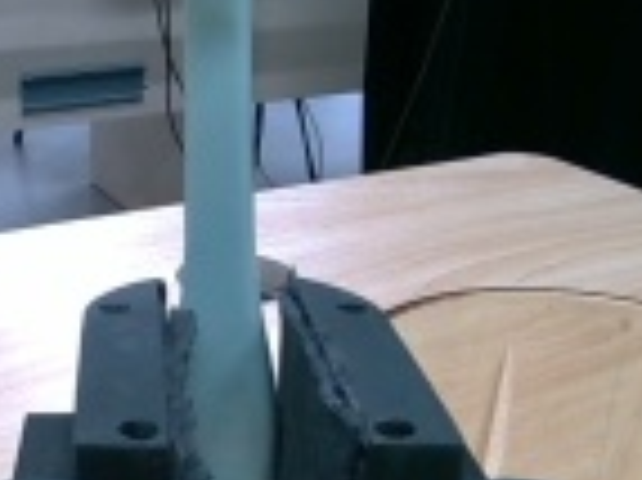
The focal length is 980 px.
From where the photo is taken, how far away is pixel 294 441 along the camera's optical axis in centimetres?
9.6

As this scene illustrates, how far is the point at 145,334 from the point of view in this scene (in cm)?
9.3

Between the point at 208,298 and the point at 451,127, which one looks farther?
the point at 451,127

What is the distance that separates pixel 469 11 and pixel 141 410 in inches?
55.55

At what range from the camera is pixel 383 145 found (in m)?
1.594

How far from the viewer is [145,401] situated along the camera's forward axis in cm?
8.1

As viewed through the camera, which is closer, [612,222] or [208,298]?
[208,298]

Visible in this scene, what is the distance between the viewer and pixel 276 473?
10.4 centimetres

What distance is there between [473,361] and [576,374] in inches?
0.69

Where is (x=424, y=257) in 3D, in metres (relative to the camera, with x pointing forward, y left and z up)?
(0.444, -0.042, -0.009)

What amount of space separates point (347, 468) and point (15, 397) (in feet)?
0.821

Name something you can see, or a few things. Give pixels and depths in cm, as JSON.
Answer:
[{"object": "toothbrush handle", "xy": [217, 136], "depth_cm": 10.2}]

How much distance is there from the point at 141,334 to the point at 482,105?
1.467 meters

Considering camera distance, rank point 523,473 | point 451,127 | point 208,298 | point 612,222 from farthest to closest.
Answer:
point 451,127 → point 612,222 → point 523,473 → point 208,298

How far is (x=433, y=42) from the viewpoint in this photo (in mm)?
1497

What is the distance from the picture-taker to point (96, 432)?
0.076m

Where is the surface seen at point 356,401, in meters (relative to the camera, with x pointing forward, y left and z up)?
(0.084, -0.003, -0.014)

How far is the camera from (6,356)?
0.329m
